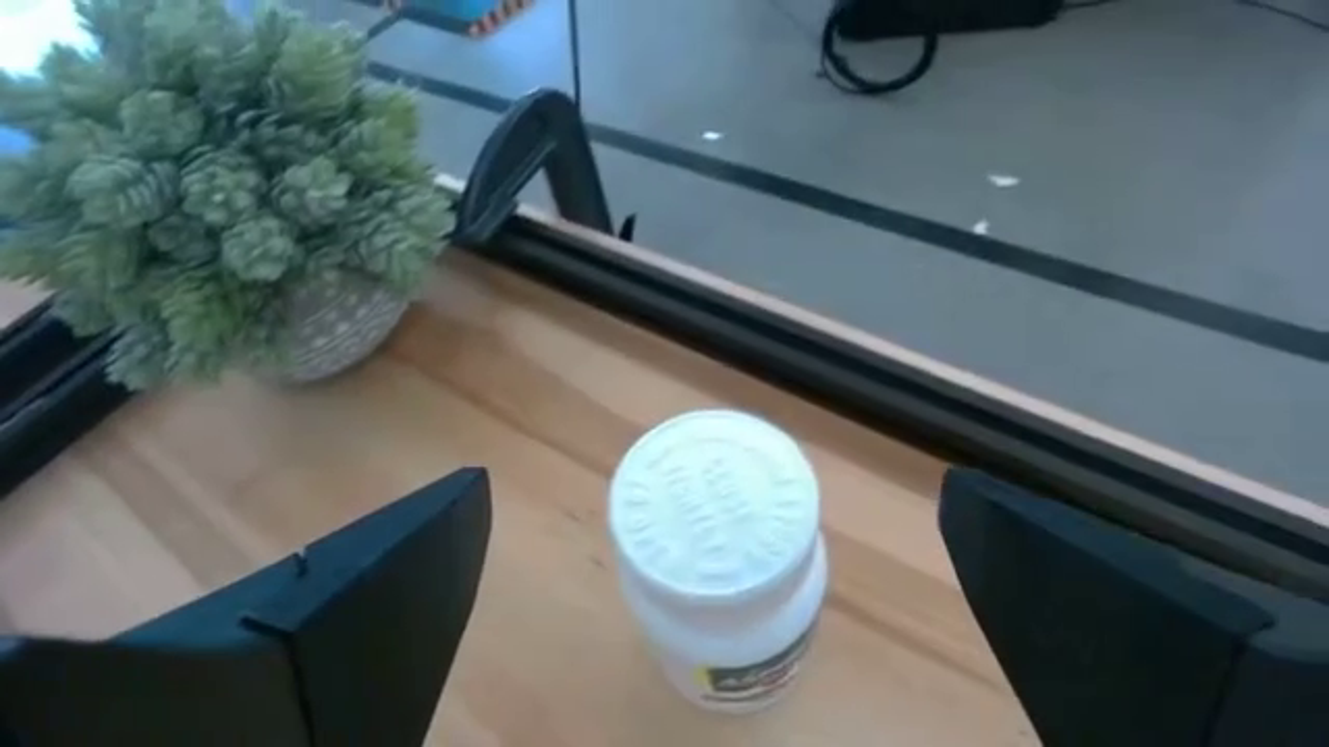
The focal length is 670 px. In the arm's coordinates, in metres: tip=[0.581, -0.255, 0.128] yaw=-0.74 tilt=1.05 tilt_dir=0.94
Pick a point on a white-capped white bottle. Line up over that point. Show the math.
White-capped white bottle: at (717, 548)
Spot straight below the gripper: (741, 562)
Error right in the image ≈ -0.004 m
Error up in the image ≈ 0.003 m
Image right, in the arm's axes = (cos(yaw), sin(yaw)) = (cos(-0.74), sin(-0.74)) = (0.738, -0.674)
Image up, in the arm's axes = (-sin(yaw), cos(yaw)) = (0.674, 0.738)
Move = error right × image right + error up × image up = -0.004 × (0.738, -0.674) + 0.003 × (0.674, 0.738) = (-0.001, 0.005) m
Target = tip + move = (0.581, -0.255) + (-0.001, 0.005) = (0.580, -0.250) m
Length of the move = √((-0.001)² + 0.005²) = 0.005 m
Lined up to begin with (within 0.02 m)? 0.005 < 0.02, so yes
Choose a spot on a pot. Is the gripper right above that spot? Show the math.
Pot: at (339, 326)
Spot straight below the gripper: (741, 562)
Error right in the image ≈ -0.157 m
Error up in the image ≈ 0.132 m
Image right, in the arm's axes = (cos(yaw), sin(yaw)) = (cos(-0.74), sin(-0.74)) = (0.738, -0.674)
Image up, in the arm's axes = (-sin(yaw), cos(yaw)) = (0.674, 0.738)
Move = error right × image right + error up × image up = -0.157 × (0.738, -0.674) + 0.132 × (0.674, 0.738) = (-0.027, 0.203) m
Target = tip + move = (0.581, -0.255) + (-0.027, 0.203) = (0.554, -0.052) m
Length of the move = √((-0.027)² + 0.203²) = 0.205 m
Lined up (within 0.02 m)? 0.205 ≥ 0.02, so no
